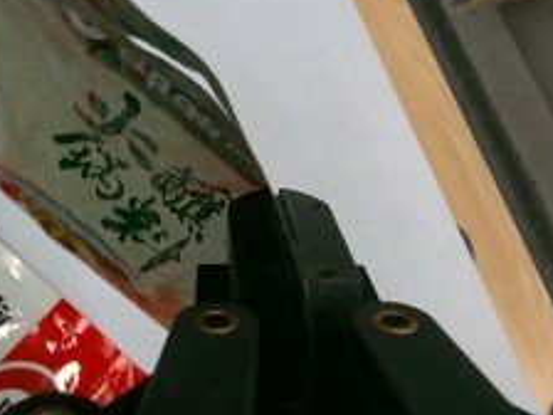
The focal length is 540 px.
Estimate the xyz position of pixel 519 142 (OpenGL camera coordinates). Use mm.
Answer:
(644, 175, -1489)

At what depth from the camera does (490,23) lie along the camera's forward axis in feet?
5.21

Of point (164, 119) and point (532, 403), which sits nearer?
point (164, 119)

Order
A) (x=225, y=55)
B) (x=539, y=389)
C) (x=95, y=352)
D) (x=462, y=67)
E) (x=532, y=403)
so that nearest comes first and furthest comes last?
(x=95, y=352) < (x=225, y=55) < (x=532, y=403) < (x=539, y=389) < (x=462, y=67)

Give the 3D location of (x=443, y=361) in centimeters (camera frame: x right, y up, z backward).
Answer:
(1.9, -1.8, -6.4)

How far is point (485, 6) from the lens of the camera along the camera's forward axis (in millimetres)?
1576

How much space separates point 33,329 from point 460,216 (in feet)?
1.19

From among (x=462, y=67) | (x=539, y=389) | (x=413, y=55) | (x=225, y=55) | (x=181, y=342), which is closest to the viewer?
(x=181, y=342)

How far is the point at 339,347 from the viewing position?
0.255 feet

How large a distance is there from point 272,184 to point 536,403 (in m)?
0.28

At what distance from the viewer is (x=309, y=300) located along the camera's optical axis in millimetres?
78

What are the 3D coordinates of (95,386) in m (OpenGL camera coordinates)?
(-0.104, -0.102, -0.299)

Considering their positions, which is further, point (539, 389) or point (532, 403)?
point (539, 389)

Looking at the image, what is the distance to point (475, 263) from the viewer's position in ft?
1.49

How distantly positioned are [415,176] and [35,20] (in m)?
0.39

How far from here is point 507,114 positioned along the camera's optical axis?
4.929 feet

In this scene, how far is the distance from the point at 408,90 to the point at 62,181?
41.4cm

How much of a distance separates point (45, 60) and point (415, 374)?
9.5 cm

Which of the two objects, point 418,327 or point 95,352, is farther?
point 95,352

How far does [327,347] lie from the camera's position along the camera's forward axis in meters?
0.08

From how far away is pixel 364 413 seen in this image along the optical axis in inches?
2.77

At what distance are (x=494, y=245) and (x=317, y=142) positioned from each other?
20.0 cm

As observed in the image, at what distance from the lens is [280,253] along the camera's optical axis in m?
0.09
